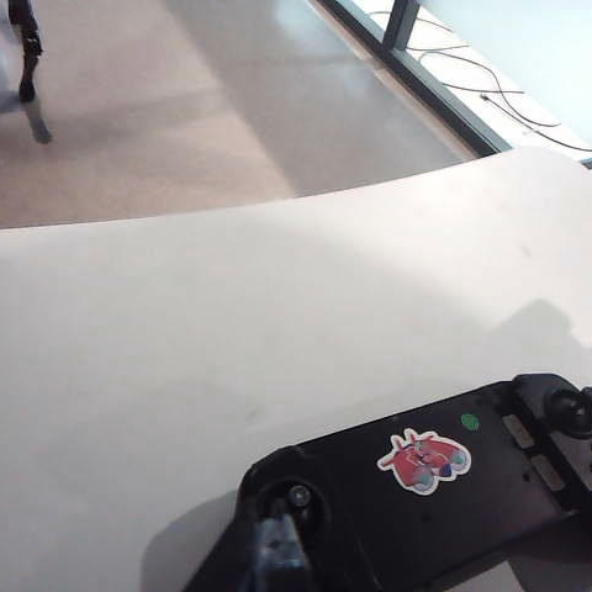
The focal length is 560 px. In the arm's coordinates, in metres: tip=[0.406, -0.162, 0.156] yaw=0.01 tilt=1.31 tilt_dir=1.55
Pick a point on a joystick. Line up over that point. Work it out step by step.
Joystick: at (299, 497)
Spot straight below the gripper: below the image
Offset right in the image ≈ 0.023 m
Offset up in the image ≈ 0.078 m
Image right, in the arm's axes = (cos(yaw), sin(yaw)) = (cos(0.01), sin(0.01)) = (1.000, 0.010)
Image up, in the arm's axes = (-sin(yaw), cos(yaw)) = (-0.010, 1.000)
Move = offset right × image right + offset up × image up = 0.023 × (1.000, 0.010) + 0.078 × (-0.010, 1.000) = (0.022, 0.078) m
New position = tip + move = (0.406, -0.162) + (0.022, 0.078) = (0.428, -0.084) m
Distance to move = √(0.022² + 0.078²) = 0.081 m
Lined up already (within 0.02 m)? 0.081 ≥ 0.02, so no
